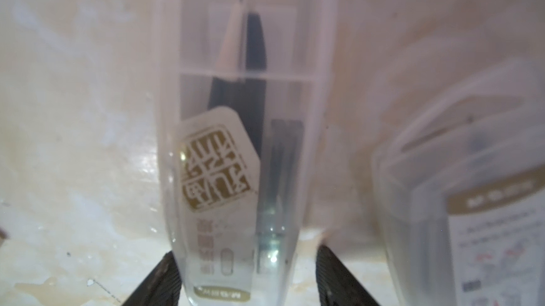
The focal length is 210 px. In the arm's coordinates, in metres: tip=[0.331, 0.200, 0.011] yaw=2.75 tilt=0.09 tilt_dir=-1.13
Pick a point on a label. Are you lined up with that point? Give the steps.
Label: pixel (498, 297)
Going straight down, the gripper lands at: (250, 256)
Gap right in the image ≈ 0.081 m
Gap up in the image ≈ 0.015 m (as if seen from straight overhead; perspective puts the point's pixel below the landing spot)
Image right, in the arm's axes = (cos(yaw), sin(yaw)) = (cos(2.75), sin(2.75)) = (-0.924, 0.382)
Image up, in the arm's axes = (-sin(yaw), cos(yaw)) = (-0.382, -0.924)
Move = gap right × image right + gap up × image up = 0.081 × (-0.924, 0.382) + 0.015 × (-0.382, -0.924) = (-0.081, 0.017) m
Target = tip + move = (0.331, 0.200) + (-0.081, 0.017) = (0.250, 0.217) m
Distance to move = √((-0.081)² + 0.017²) = 0.083 m
Lined up (within 0.02 m)? 0.083 ≥ 0.02, so no
